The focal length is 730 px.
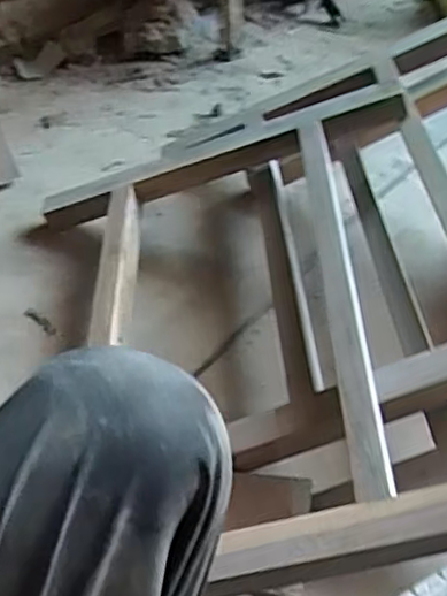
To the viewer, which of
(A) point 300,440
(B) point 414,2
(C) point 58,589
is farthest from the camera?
(B) point 414,2

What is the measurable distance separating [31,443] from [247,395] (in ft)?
1.892

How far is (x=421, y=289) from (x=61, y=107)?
2.589 feet

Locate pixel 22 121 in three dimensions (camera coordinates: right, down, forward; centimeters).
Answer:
(-36.6, -32.3, 137.6)

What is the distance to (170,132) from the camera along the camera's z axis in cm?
132.7

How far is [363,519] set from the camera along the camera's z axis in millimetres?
581

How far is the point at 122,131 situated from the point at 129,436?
3.626ft

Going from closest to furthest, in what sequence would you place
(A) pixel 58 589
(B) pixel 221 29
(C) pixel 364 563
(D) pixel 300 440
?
1. (A) pixel 58 589
2. (C) pixel 364 563
3. (D) pixel 300 440
4. (B) pixel 221 29

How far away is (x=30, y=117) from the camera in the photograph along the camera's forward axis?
1.397 meters

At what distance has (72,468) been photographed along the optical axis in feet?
0.999

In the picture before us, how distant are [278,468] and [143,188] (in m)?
0.489

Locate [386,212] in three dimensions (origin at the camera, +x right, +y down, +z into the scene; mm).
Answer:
(266, -139, 1167)

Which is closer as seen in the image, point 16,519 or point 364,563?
point 16,519

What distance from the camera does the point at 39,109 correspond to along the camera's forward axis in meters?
1.425

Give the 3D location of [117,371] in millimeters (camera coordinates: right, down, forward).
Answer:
(-47, 33, 328)

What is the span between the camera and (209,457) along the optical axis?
12.67 inches

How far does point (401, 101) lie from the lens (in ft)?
3.208

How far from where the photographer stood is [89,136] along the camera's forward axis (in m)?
1.346

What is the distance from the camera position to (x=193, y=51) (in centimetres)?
163.1

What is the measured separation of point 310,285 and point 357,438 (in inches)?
16.71

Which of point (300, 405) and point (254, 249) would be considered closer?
point (300, 405)

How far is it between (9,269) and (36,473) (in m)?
0.830
